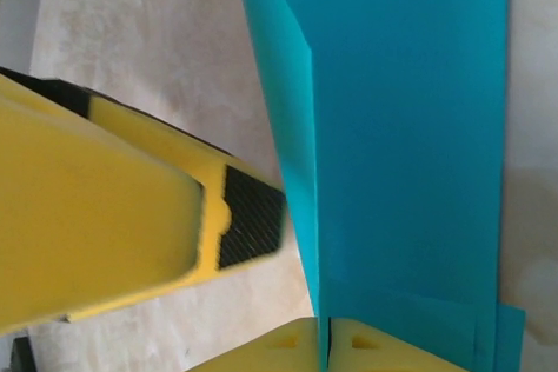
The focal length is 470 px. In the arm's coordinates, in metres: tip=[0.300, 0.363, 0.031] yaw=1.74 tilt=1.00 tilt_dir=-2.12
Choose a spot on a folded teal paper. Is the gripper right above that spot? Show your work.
Folded teal paper: at (406, 117)
Going straight down, the gripper lands at: (371, 334)
Gap right in the picture ~ 0.010 m
Gap up in the picture ~ 0.047 m
Picture right, in the arm's axes = (cos(yaw), sin(yaw)) = (cos(1.74), sin(1.74)) = (-0.168, 0.986)
Picture up, in the arm's axes = (-sin(yaw), cos(yaw)) = (-0.986, -0.168)
Move = gap right * picture right + gap up * picture up = 0.010 * (-0.168, 0.986) + 0.047 * (-0.986, -0.168) = (-0.048, 0.002) m
Target = tip + move = (0.300, 0.363) + (-0.048, 0.002) = (0.252, 0.365) m
Length of the move = sqrt((-0.048)**2 + 0.002**2) = 0.048 m
Lined up (within 0.02 m)? 0.048 >= 0.02, so no
